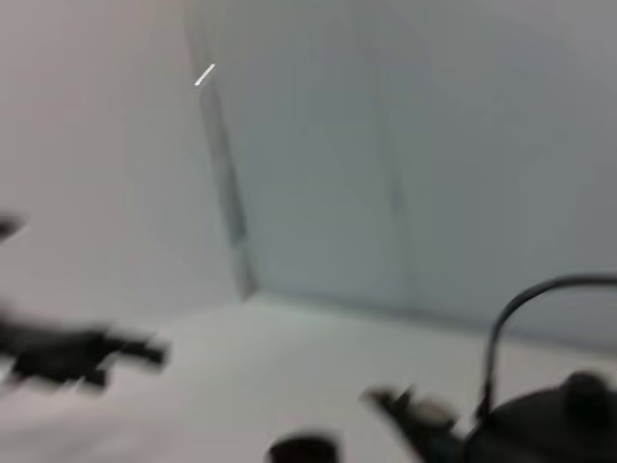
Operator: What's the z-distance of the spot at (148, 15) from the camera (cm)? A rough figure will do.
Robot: 91 centimetres
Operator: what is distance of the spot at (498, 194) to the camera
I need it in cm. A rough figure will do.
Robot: 64 centimetres
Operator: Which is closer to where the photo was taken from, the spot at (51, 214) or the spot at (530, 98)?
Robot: The spot at (530, 98)
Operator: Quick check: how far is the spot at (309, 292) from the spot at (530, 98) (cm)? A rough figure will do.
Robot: 49 centimetres
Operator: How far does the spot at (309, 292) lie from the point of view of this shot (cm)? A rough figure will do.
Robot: 96 centimetres
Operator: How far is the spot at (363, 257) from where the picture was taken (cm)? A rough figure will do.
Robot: 84 centimetres
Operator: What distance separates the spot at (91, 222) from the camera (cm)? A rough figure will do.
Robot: 87 centimetres
